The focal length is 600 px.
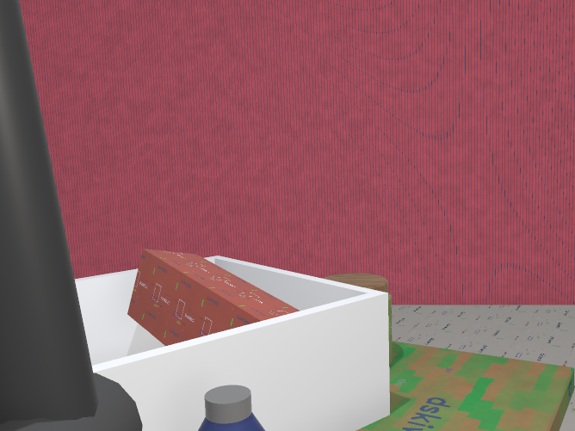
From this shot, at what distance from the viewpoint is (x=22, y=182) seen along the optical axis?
0.251m

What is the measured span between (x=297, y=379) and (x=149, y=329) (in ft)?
0.689

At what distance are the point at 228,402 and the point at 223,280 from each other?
24.5cm

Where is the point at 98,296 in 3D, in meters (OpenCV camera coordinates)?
(-0.211, 0.091, 0.685)

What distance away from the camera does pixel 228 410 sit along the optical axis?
1.243ft

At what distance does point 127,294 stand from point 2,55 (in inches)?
19.28

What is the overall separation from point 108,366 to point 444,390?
369 millimetres

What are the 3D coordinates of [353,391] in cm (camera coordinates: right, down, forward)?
(6.0, 15.9, 53.9)

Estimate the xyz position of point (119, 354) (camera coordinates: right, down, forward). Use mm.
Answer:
(-194, 160, 705)

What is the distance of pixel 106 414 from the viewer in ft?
0.916

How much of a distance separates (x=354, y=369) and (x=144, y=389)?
0.663 ft

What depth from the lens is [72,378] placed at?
0.263 metres

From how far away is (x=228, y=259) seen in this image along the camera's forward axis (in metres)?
0.764

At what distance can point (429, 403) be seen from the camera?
1.940 ft

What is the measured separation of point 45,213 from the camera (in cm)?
25.9

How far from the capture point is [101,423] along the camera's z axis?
272mm

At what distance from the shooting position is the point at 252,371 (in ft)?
1.533
